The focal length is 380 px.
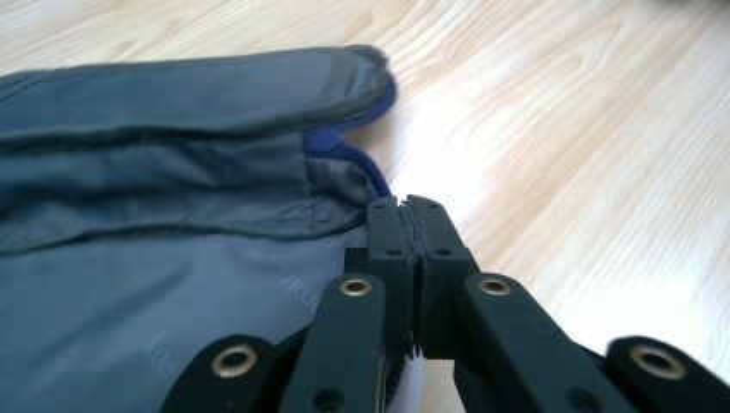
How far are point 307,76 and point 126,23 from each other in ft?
0.578

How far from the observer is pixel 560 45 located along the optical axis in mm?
232

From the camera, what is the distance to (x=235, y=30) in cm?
25.5

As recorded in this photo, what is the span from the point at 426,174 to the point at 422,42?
108mm

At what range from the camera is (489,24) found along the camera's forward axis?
0.246 meters

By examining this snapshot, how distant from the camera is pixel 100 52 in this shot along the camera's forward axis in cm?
24.8

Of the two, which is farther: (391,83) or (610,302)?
(391,83)

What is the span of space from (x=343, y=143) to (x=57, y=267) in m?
0.142

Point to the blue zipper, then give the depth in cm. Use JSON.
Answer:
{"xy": [372, 176], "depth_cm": 16.5}

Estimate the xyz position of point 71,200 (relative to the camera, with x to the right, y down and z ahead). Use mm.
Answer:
(-143, -3, 181)

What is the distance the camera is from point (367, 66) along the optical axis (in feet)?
0.637

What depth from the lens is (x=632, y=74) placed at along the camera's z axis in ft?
0.702

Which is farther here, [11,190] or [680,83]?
[680,83]

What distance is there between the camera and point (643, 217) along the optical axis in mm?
162

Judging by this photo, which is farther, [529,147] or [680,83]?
[680,83]

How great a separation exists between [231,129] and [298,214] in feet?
0.161

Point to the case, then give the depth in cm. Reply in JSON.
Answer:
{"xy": [173, 284], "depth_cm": 16.0}

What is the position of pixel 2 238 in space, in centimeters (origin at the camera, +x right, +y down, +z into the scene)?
(-17.2, 1.5, 17.6)

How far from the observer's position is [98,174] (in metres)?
0.179
